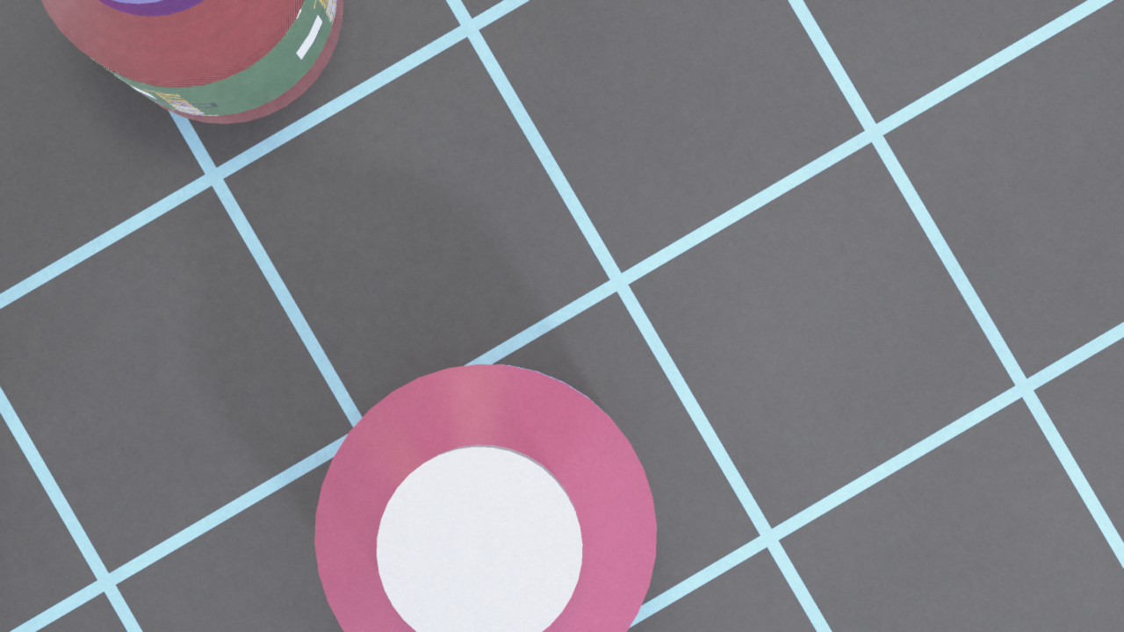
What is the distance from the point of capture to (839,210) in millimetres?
471

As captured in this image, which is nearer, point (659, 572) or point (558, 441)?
point (558, 441)

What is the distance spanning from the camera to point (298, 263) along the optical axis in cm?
47.0

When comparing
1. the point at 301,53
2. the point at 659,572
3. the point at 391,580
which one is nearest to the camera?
the point at 391,580

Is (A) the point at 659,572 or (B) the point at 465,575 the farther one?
(A) the point at 659,572

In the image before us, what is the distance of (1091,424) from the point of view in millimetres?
470

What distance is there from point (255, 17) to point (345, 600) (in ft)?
0.312

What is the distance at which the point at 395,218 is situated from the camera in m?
0.470

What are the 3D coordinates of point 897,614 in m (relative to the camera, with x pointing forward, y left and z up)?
(0.469, -0.064, -0.057)

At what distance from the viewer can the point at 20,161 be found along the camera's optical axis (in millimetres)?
470

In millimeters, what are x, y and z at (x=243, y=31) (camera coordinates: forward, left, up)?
(398, 52, 46)

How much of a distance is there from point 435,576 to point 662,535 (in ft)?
0.386

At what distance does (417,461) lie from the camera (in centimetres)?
37.5

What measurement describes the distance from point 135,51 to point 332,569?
8.9 centimetres

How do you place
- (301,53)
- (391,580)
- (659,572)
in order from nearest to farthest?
(391,580), (301,53), (659,572)

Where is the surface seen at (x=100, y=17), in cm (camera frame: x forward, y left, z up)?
(39.1, 7.4, 4.7)

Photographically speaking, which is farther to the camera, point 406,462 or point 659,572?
point 659,572

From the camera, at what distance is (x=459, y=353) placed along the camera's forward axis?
1.541 feet

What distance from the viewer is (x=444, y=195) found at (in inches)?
18.53

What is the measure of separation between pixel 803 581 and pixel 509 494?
12.6 cm

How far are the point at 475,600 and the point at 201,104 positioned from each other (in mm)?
124

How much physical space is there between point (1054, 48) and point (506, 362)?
0.121 metres

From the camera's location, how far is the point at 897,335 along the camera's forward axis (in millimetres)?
470
